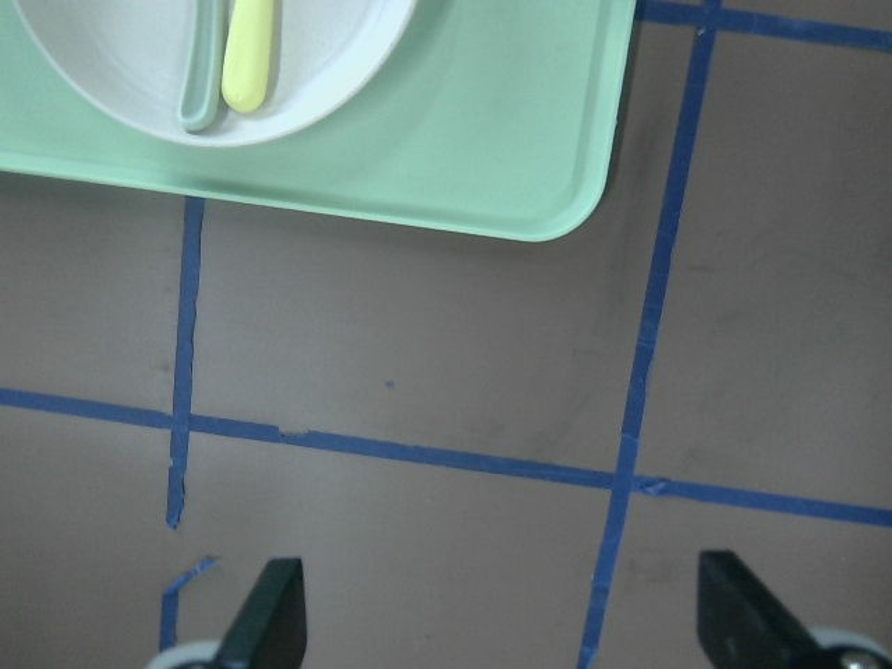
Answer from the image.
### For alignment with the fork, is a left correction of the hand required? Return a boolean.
true

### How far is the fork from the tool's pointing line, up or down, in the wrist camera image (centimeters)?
up: 17.3 centimeters

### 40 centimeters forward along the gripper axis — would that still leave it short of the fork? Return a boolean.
false

